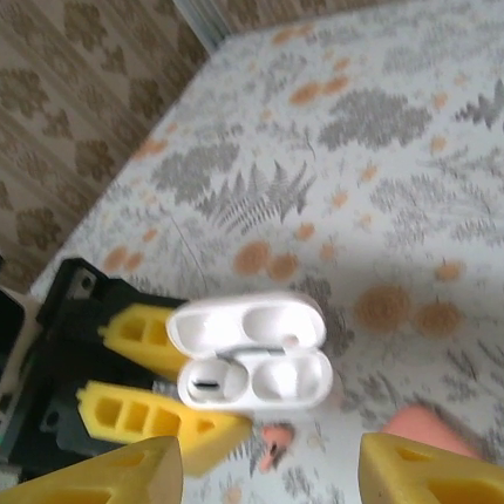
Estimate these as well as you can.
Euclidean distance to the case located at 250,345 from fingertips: 7 centimeters.
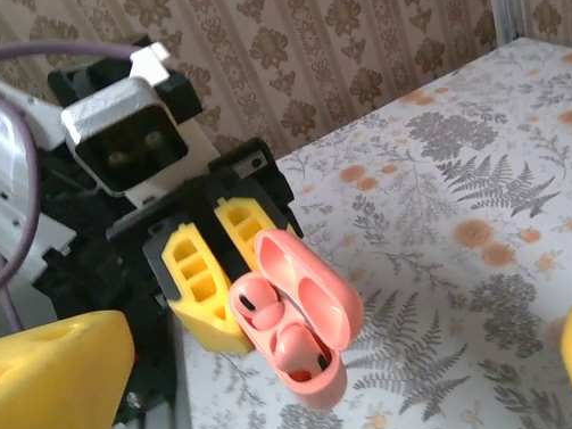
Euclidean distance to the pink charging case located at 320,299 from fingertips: 7 centimeters.
